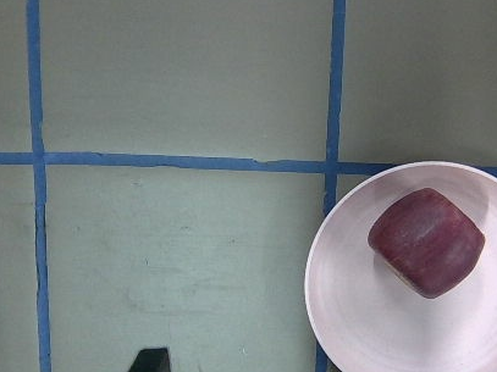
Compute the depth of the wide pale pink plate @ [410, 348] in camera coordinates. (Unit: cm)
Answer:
48.8 cm.
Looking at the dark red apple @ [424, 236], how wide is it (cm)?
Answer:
7.3 cm.
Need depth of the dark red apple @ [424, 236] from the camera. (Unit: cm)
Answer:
40.1 cm.
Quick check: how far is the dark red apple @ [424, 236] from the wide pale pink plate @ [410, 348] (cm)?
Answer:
13.1 cm.
